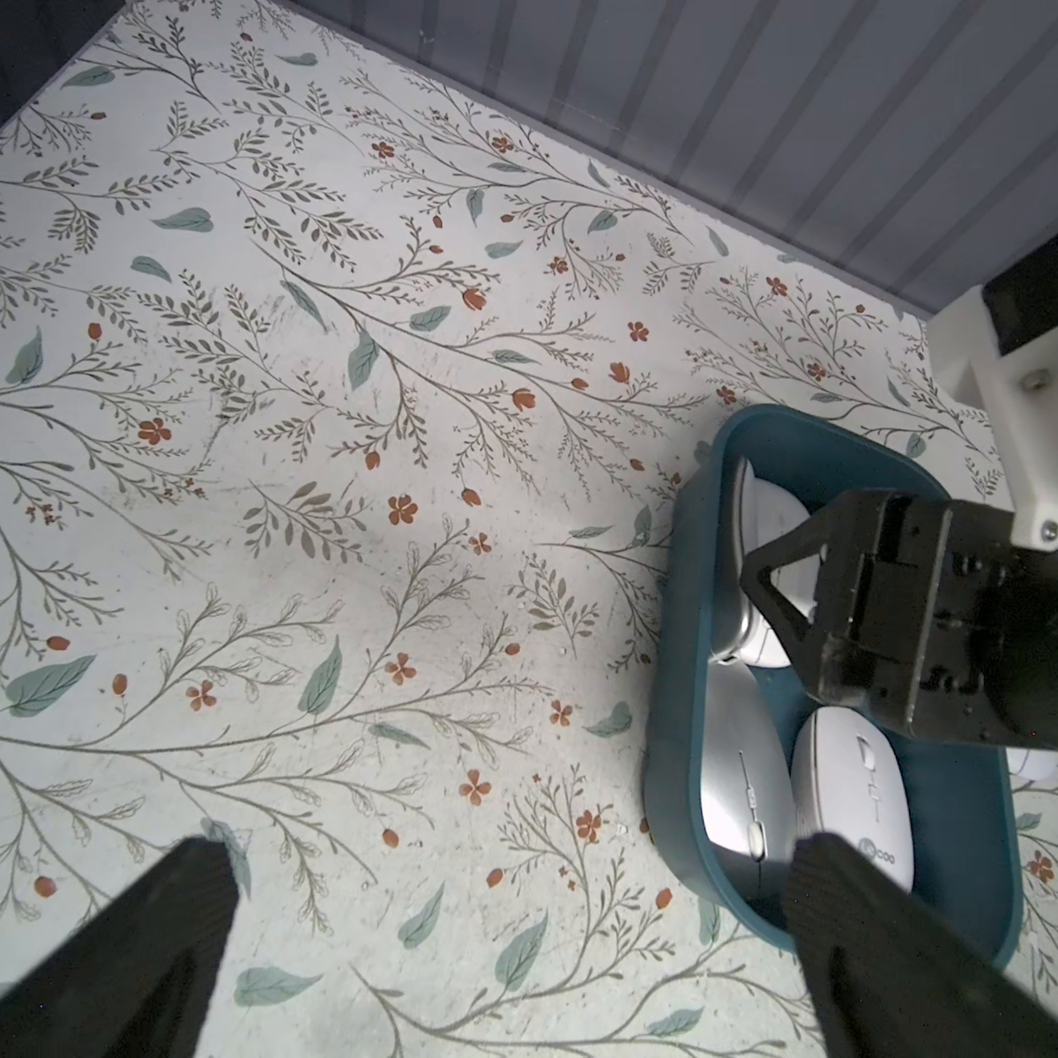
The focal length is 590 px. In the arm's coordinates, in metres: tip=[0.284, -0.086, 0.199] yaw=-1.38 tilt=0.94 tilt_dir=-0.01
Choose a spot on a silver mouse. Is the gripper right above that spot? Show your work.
Silver mouse: at (747, 802)
Going straight down, the gripper lands at: (388, 844)
Gap right in the picture ≈ 0.163 m
Gap up in the picture ≈ 0.015 m
Picture right, in the arm's axes = (cos(yaw), sin(yaw)) = (cos(-1.38), sin(-1.38)) = (0.190, -0.982)
Picture up, in the arm's axes = (-sin(yaw), cos(yaw)) = (0.982, 0.190)
Move = gap right × picture right + gap up × picture up = 0.163 × (0.190, -0.982) + 0.015 × (0.982, 0.190) = (0.046, -0.157) m
Target = tip + move = (0.284, -0.086) + (0.046, -0.157) = (0.330, -0.243) m
Distance to move = √(0.046² + (-0.157)²) = 0.164 m
Lined up (within 0.02 m)? 0.164 ≥ 0.02, so no
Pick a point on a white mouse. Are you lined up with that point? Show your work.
White mouse: at (847, 780)
Going straight down, the gripper lands at: (388, 844)
Gap right in the picture ≈ 0.222 m
Gap up in the picture ≈ 0.025 m
Picture right, in the arm's axes = (cos(yaw), sin(yaw)) = (cos(-1.38), sin(-1.38)) = (0.190, -0.982)
Picture up, in the arm's axes = (-sin(yaw), cos(yaw)) = (0.982, 0.190)
Move = gap right × picture right + gap up × picture up = 0.222 × (0.190, -0.982) + 0.025 × (0.982, 0.190) = (0.067, -0.213) m
Target = tip + move = (0.284, -0.086) + (0.067, -0.213) = (0.351, -0.299) m
Distance to move = √(0.067² + (-0.213)²) = 0.223 m
Lined up (within 0.02 m)? 0.223 ≥ 0.02, so no
